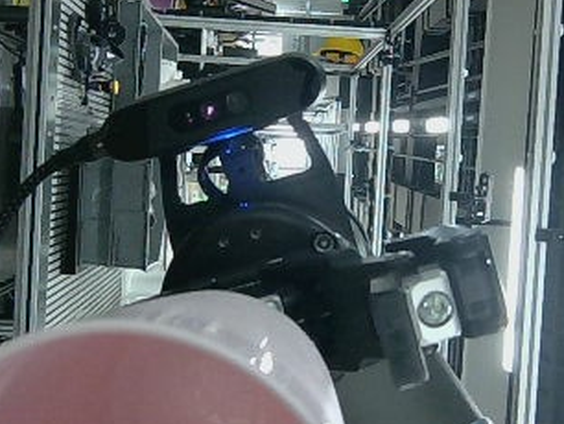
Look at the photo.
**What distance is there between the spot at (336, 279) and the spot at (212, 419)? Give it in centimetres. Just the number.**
5.9

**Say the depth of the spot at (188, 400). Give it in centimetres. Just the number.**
20.7

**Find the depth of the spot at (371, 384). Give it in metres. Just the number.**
0.442

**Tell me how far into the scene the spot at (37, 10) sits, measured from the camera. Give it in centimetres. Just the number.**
198.0

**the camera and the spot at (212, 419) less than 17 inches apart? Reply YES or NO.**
YES

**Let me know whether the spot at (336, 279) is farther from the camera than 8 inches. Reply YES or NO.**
YES

